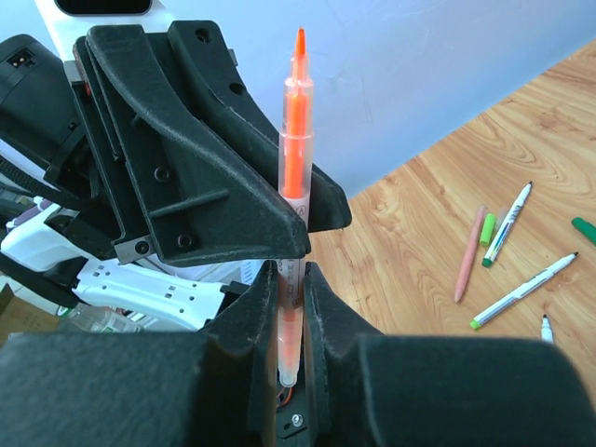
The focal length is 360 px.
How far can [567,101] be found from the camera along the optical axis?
0.514 metres

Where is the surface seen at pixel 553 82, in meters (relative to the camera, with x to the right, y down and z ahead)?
(0.398, -0.214, 0.553)

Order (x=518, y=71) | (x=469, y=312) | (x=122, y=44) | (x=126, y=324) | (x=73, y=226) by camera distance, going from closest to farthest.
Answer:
(x=122, y=44) < (x=73, y=226) < (x=469, y=312) < (x=518, y=71) < (x=126, y=324)

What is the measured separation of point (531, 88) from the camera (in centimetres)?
57.4

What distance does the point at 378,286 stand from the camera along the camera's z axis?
506 mm

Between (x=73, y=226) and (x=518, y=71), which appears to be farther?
(x=518, y=71)

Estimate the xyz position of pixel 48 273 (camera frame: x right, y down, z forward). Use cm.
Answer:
(-30.2, 6.4, 43.9)

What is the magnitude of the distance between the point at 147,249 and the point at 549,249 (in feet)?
1.388

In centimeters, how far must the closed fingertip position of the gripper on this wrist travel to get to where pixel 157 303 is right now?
33.3

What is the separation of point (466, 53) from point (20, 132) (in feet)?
2.093

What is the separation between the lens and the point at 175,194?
152 mm

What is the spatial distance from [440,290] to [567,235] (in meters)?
0.150

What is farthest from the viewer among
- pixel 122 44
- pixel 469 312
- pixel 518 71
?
pixel 518 71

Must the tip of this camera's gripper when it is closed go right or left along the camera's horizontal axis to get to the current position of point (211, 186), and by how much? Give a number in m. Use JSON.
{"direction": "left", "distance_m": 0.023}

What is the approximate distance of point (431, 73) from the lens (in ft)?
2.010

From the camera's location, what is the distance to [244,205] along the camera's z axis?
11.7 cm

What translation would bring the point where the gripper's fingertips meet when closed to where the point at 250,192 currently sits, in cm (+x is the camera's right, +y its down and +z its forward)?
(-0.8, -2.9, -3.7)

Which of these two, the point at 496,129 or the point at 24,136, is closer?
the point at 24,136

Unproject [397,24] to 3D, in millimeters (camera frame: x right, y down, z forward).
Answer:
(159, -307, 561)

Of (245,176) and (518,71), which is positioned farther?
(518,71)

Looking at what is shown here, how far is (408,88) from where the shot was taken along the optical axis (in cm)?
62.2

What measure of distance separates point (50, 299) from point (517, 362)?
557 millimetres

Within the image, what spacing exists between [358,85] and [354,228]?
0.242m

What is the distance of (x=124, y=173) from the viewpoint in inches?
6.25

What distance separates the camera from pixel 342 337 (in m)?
0.076

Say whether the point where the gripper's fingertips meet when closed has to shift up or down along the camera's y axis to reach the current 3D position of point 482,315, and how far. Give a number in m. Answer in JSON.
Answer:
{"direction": "down", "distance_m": 0.081}

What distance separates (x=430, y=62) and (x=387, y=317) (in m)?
0.426
